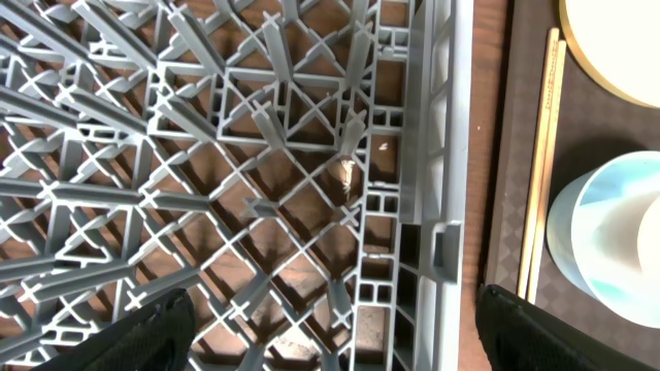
**if the hand moves 100 mm straight ahead, does it still fall short of the wooden chopstick at column 553, row 35
Return JSON.**
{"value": true}

**Gripper-to-wooden chopstick at column 553, row 35 alignment offset, please. I need it in mm. Return JSON. Count left and down as positive.**
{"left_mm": -188, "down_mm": -63}

